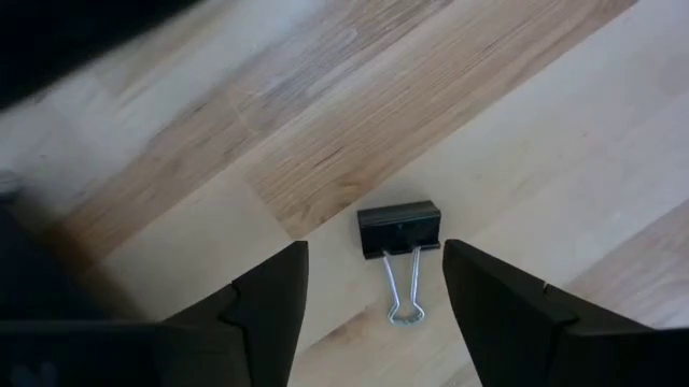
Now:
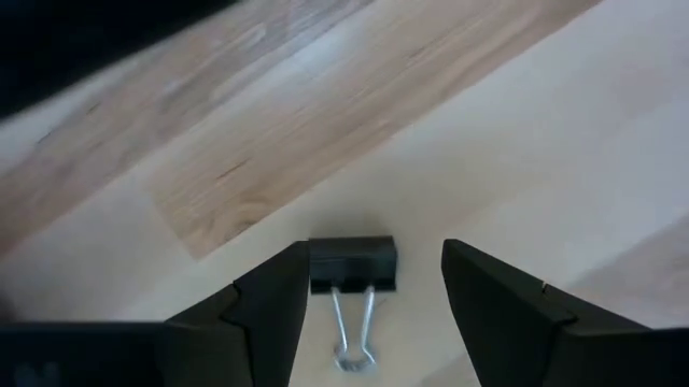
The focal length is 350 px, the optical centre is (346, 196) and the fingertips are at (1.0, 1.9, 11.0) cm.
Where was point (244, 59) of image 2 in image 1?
[338, 57]
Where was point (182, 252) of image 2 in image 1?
[281, 234]
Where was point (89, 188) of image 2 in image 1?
[196, 181]
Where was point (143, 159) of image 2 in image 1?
[246, 152]
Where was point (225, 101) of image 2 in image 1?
[321, 96]
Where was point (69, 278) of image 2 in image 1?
[179, 264]
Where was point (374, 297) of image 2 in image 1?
[420, 256]
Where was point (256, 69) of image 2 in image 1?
[349, 66]
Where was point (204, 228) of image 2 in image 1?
[302, 212]
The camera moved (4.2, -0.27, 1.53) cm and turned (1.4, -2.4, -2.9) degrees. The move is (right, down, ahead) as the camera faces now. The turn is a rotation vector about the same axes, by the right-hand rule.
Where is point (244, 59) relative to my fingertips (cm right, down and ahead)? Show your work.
In image 1: (338, 57)
Lens distortion: small
Without the rotation = (338, 57) rotated by (-1.4, 2.4, 2.9) degrees = (359, 67)
Disparity in x = 359 - 244 = 115 px
Pixels from centre = 359 - 346 = 13 px
Depth = (focal length · move right - pixels from centre · move ahead) / disparity = (350 · 4.2 - 13 · 1.53) / 115 = (1470 - 19.89) / 115 = 1450.11 / 115 = 12.6 cm
Right of the camera = (x - centre x) · depth / focal length = (244 - 346) · 12.6 / 350 = -3.7 cm
Down from the camera = (y - centre y) · depth / focal length = (59 - 196) · 12.6 / 350 = -4.9 cm
From the fingertips = (right, down, depth) - fingertips = (-3.7, -4.9, 12.6) - (1.0, 1.9, 11.0) = (-4.7, -6.8, 1.6) cm
Would the fingertips close on that exact spot? no
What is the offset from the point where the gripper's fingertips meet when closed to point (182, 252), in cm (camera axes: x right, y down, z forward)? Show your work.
In image 1: (281, 234)
Lens distortion: small
Without the rotation = (281, 234) rotated by (-1.4, 2.4, 2.9) degrees = (294, 239)
Disparity in x = 294 - 182 = 112 px
Pixels from centre = 294 - 346 = -52 px
Depth = (focal length · move right - pixels from centre · move ahead) / disparity = (350 · 4.2 - (-52) · 1.53) / 112 = (1470 - (-79.56)) / 112 = 1549.56 / 112 = 13.8 cm
Right of the camera = (x - centre x) · depth / focal length = (182 - 346) · 13.8 / 350 = -6.5 cm
Down from the camera = (y - centre y) · depth / focal length = (252 - 196) · 13.8 / 350 = 2.2 cm
From the fingertips = (right, down, depth) - fingertips = (-6.5, 2.2, 13.8) - (1.0, 1.9, 11.0) = (-7.5, 0.3, 2.8) cm
Would the fingertips close on that exact spot? no
